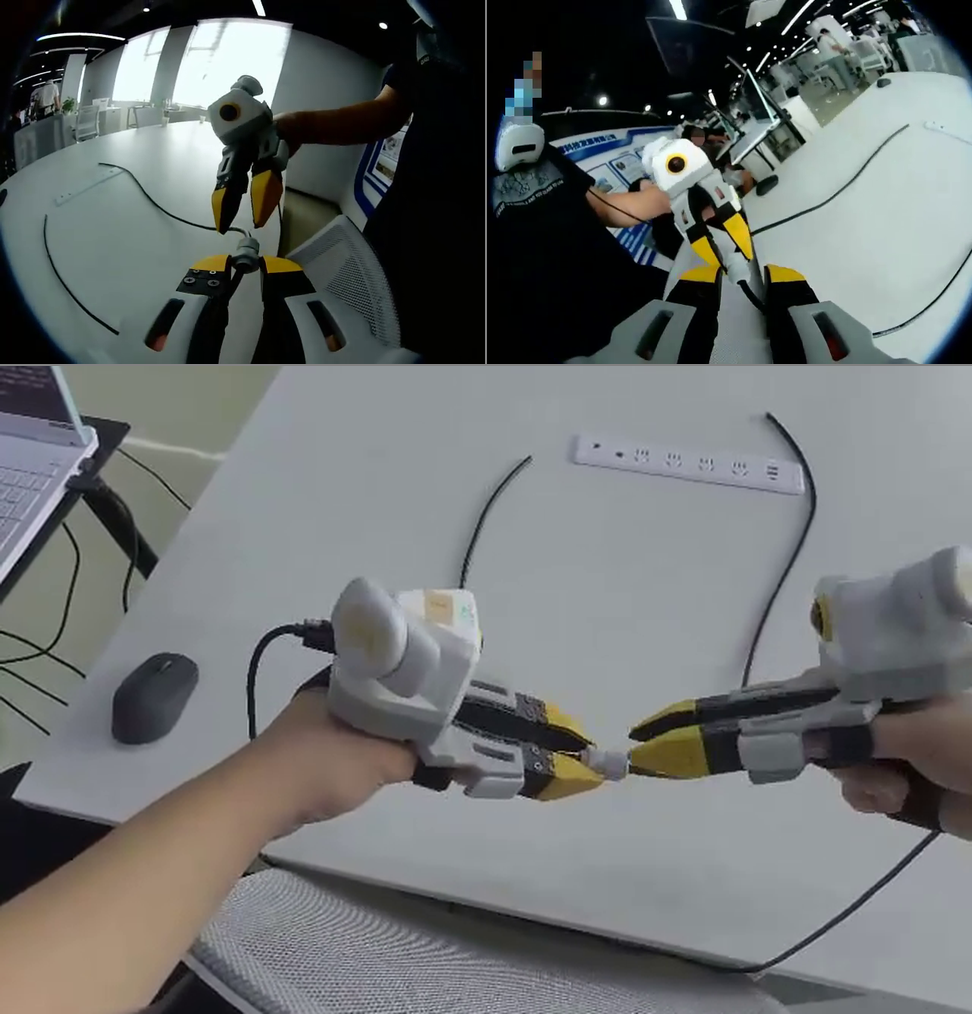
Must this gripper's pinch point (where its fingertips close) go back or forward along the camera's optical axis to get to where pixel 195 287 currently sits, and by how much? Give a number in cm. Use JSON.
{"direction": "back", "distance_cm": 4.6}

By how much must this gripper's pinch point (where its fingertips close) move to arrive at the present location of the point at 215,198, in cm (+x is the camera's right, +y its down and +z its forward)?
(-3.5, -4.4, 5.0)

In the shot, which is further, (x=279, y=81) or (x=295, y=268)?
(x=279, y=81)

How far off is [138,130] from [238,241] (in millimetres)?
1181

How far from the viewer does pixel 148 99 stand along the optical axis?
2.810 meters

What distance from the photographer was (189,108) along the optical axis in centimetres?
263.6

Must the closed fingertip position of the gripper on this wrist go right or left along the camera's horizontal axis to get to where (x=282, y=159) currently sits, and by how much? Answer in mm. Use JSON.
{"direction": "right", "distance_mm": 34}

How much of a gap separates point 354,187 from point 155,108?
8.536 feet

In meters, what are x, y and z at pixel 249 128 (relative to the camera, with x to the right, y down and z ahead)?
(0.006, -0.071, 0.201)

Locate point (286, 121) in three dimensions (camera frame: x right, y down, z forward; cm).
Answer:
(7.0, -10.5, 25.1)

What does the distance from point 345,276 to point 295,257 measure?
0.433ft

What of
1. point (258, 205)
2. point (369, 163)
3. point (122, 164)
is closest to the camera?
point (258, 205)

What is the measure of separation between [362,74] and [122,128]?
4.815m

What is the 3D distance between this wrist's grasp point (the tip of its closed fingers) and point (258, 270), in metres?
0.210

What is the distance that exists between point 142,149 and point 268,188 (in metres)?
0.786

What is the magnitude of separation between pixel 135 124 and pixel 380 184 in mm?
4343

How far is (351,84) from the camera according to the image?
5.453 ft

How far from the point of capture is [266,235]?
0.391 metres

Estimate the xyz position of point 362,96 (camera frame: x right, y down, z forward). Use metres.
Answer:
(1.762, -1.330, 1.668)

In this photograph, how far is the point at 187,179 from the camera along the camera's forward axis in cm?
53.8

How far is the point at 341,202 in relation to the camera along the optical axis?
227.2cm

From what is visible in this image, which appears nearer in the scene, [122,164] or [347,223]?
[347,223]

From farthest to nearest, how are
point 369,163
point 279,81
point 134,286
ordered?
point 279,81 > point 369,163 > point 134,286

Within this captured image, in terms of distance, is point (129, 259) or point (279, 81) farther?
point (279, 81)

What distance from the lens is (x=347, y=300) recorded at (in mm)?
156

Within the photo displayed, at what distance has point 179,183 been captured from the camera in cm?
50.8

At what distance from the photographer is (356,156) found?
195.3 cm
